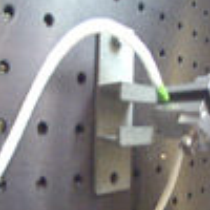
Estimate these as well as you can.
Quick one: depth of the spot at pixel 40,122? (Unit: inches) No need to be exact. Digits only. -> 6
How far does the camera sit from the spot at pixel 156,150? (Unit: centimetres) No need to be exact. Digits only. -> 18
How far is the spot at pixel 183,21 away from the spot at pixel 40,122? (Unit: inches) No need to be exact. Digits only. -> 6
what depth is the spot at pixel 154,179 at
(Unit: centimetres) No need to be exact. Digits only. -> 18
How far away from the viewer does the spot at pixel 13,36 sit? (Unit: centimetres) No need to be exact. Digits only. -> 12
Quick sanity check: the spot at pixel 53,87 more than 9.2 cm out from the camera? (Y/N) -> Y
